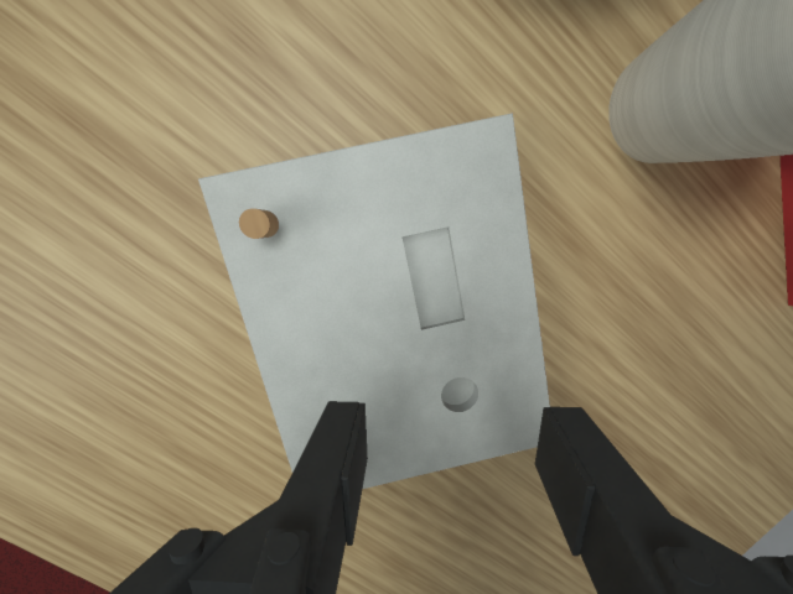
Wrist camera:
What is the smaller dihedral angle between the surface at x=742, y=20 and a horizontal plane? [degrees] 86°.
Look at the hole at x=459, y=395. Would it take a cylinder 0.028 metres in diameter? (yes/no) No.
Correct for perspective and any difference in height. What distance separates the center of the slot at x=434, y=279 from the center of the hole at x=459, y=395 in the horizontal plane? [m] 0.057 metres.
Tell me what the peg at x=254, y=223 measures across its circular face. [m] 0.011 metres.
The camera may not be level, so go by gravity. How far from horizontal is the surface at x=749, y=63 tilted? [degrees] 87°.
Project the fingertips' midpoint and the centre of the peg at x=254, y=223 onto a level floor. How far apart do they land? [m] 0.084 metres.
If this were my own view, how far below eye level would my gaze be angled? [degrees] 78°.
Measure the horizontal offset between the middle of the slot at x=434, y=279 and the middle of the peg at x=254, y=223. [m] 0.075 metres.
